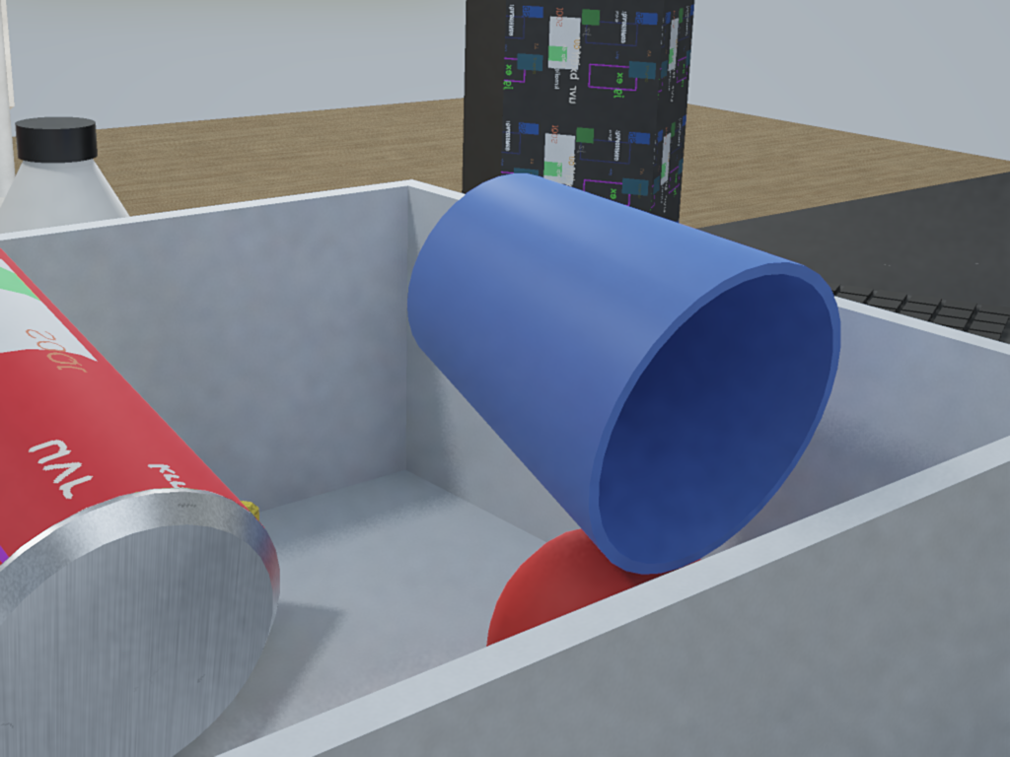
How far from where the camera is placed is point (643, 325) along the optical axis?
0.32m

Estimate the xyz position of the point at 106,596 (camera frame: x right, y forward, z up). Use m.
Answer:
(-0.065, 0.235, -0.036)

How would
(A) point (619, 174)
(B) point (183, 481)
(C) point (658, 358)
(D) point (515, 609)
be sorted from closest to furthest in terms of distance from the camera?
1. (B) point (183, 481)
2. (D) point (515, 609)
3. (C) point (658, 358)
4. (A) point (619, 174)

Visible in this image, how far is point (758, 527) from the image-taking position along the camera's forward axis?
44.1cm

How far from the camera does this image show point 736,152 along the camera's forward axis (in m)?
5.04

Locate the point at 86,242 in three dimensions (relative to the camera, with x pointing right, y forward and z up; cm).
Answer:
(-13.6, 46.4, 4.4)

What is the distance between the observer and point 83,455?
24.0 centimetres

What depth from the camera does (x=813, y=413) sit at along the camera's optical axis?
371 millimetres

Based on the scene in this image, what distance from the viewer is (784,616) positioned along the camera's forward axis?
0.836 feet

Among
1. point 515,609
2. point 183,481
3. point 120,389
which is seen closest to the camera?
point 183,481

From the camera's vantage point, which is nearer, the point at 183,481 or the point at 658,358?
the point at 183,481

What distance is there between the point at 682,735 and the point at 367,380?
32.9cm

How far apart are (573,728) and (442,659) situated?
0.727 feet

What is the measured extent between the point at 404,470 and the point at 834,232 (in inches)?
21.51

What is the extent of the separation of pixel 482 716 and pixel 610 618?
29 mm

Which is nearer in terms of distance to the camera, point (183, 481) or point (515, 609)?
point (183, 481)

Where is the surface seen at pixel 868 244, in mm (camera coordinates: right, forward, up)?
(253, 995, 93)

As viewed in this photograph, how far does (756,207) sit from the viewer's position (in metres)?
4.17

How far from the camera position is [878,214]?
1.09 metres

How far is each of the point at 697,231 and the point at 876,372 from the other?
8.1 cm

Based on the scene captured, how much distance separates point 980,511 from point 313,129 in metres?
5.08

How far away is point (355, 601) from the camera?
47.4 cm

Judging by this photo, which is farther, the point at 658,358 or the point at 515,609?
the point at 658,358
